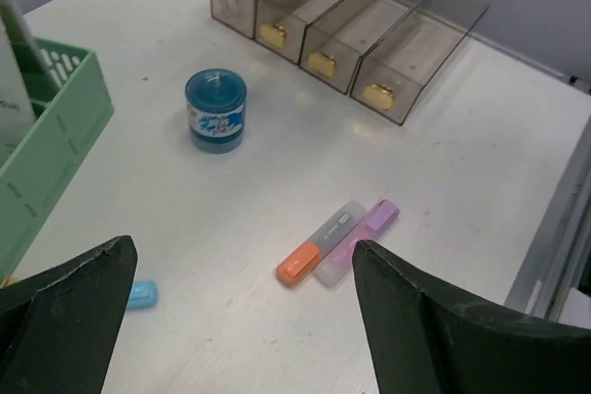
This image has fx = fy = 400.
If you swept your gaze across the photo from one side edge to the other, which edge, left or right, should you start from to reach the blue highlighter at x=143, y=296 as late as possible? right
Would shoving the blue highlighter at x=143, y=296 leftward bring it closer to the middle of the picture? no
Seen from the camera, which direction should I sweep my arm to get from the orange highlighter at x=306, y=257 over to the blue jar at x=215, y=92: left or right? left
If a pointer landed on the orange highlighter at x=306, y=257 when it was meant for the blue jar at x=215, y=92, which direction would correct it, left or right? left
